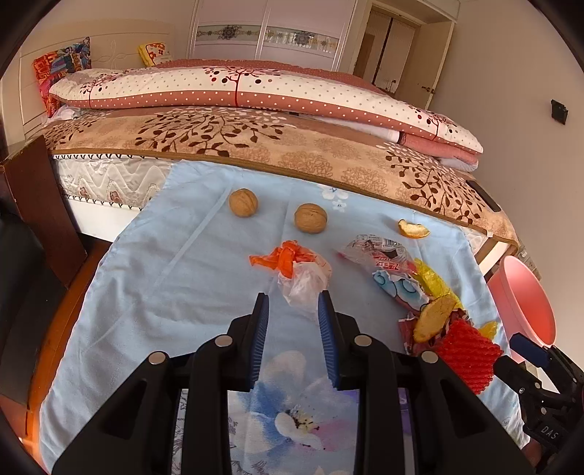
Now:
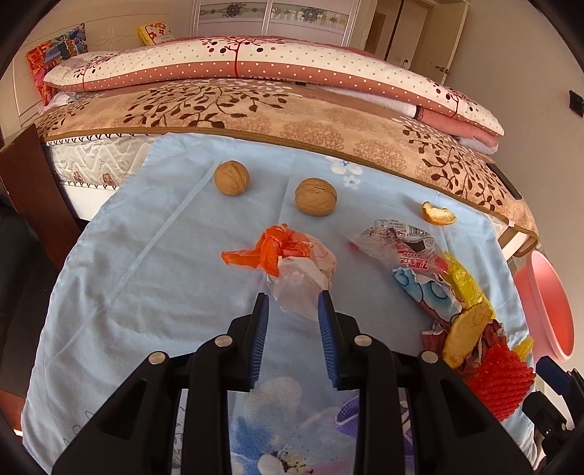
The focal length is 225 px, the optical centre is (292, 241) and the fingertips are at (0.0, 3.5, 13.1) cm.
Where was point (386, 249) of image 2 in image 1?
[365, 256]
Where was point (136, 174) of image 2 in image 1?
[159, 195]
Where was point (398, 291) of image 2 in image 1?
[377, 289]
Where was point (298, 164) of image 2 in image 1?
[295, 192]
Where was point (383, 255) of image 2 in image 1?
[364, 260]
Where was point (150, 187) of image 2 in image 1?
[175, 208]
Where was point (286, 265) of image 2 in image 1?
[299, 266]
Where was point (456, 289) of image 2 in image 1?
[425, 286]
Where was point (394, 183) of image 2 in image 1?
[375, 205]
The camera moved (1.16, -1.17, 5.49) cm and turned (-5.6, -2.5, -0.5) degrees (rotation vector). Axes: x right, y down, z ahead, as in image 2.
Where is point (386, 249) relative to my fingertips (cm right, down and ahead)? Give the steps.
In image 1: (365, 256)
Lens distortion: small
Without the rotation = (365, 256) rotated by (5.6, 2.5, 0.5) degrees = (376, 235)
Disparity in y = 235 − 249 = -14 px
Pixels from centre = 235 − 241 = -6 px
Depth = (focal length × move down − pixels from centre × move ahead) ÷ disparity = (225 × (-1.17) − (-6) × 5.49) ÷ (-14) = (-263.25 − (-32.94)) ÷ (-14) = -230.31 ÷ (-14) = 16.5 cm
Right of the camera ≈ 7.3 cm
Down from the camera ≈ 0.6 cm
Offset = (right, down, depth) − fingertips = (7.3, 0.6, 16.5) − (0.0, 3.5, 13.1) = (7.3, -2.9, 3.4) cm
Between the fingers? no
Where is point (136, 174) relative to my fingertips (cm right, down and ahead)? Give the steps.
In image 1: (159, 195)
Lens distortion: too large to triangulate
Depth by eye ≈ 19.8 cm
Right of the camera ≈ -17.4 cm
Down from the camera ≈ -7.4 cm
Offset = (right, down, depth) − fingertips = (-17.4, -7.4, 19.8) − (0.0, 3.5, 13.1) = (-17.4, -10.9, 6.7) cm
Between the fingers? no
